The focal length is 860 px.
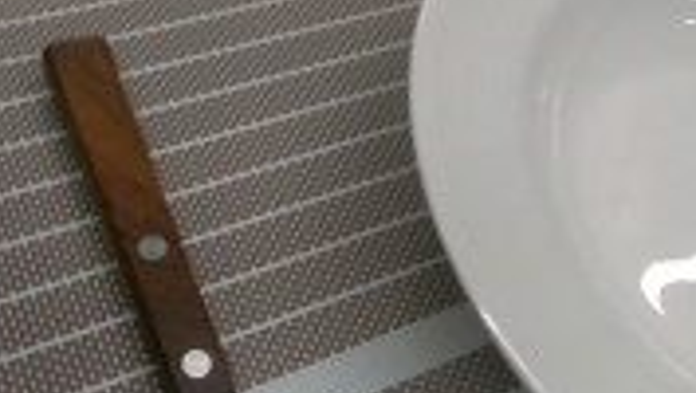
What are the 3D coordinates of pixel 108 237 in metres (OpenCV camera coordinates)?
(-0.055, 0.009, 0.193)

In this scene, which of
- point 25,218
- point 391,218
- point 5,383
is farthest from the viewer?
point 391,218

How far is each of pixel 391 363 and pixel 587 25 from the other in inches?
4.28

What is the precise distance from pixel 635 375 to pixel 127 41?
14.9cm

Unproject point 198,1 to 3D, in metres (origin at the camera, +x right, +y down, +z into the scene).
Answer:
(-0.042, -0.055, 0.238)

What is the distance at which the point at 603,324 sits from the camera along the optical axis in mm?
179

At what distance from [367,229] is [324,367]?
38 millimetres

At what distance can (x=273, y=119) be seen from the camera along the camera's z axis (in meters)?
0.221

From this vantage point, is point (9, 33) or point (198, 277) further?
point (9, 33)

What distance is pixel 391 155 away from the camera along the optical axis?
223 mm

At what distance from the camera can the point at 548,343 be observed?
0.544ft

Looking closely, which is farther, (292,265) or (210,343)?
(292,265)

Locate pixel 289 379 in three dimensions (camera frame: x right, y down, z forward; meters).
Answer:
(-0.013, 0.040, 0.185)

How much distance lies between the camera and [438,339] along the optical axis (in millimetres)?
197

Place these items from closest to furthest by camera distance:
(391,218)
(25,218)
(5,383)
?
(5,383), (25,218), (391,218)

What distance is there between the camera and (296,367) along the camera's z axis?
0.187m

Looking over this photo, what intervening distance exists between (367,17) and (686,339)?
0.121 m

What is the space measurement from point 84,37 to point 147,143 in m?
0.034

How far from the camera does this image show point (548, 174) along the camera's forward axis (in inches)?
8.06

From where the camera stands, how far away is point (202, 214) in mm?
202

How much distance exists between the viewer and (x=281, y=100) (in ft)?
0.738

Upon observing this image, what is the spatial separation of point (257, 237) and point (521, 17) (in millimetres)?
86
